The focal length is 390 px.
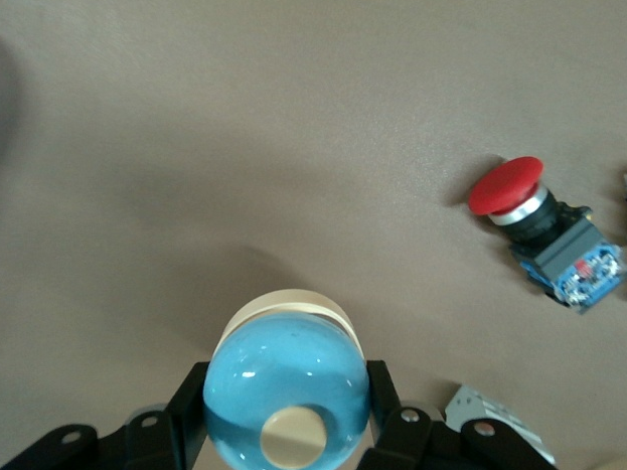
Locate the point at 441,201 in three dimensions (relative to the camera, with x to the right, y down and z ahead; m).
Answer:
(0.069, -0.018, 0.210)

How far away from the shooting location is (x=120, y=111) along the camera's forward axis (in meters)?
0.21

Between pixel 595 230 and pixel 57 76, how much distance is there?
283 millimetres

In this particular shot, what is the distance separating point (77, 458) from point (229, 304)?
0.13 meters

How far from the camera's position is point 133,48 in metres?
0.20

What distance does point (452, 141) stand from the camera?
0.673 ft

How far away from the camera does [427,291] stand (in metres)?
0.22

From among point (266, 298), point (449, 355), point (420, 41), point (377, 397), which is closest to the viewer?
point (377, 397)

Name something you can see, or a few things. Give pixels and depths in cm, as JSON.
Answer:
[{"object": "blue-domed bell", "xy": [287, 390], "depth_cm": 12.0}, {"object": "red push button", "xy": [550, 229], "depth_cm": 18.6}]

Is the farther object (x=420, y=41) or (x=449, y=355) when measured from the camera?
(x=449, y=355)

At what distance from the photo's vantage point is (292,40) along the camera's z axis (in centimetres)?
19.9

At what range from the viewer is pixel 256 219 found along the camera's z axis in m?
0.21

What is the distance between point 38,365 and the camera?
0.762 ft

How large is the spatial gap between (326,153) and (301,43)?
0.06m

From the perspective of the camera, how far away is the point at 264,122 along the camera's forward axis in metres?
0.21

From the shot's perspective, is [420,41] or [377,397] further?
[420,41]

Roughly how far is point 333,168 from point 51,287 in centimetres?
17.6

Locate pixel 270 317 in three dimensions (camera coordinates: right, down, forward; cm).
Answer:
(-1.5, 2.9, 13.7)
